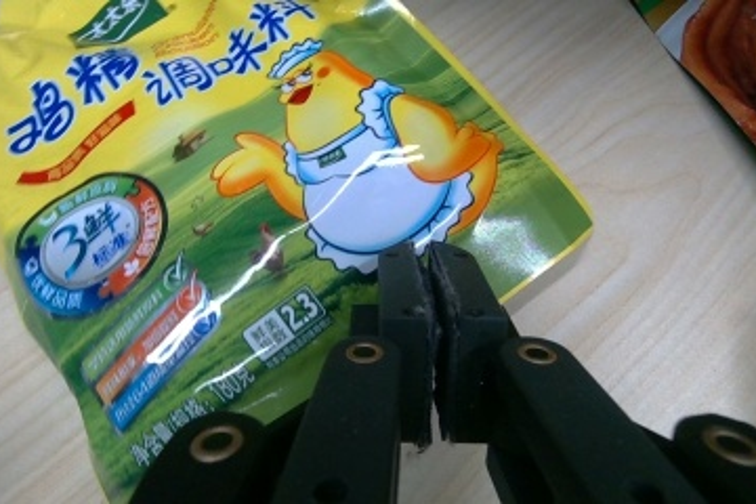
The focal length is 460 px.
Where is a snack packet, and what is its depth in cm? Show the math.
Location: (198, 150)
Opposite edges: (11, 279), (445, 48)
Size in the image = sqrt((445 - 11)**2 + (279 - 48)**2) = 492 px
Physical size ~ 14.2 cm
Depth = focal length * physical size / size in the image = 460 * 14.2 / 492 = 13.3 cm
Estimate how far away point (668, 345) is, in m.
0.114
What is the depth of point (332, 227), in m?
0.117
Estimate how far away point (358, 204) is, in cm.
12.0
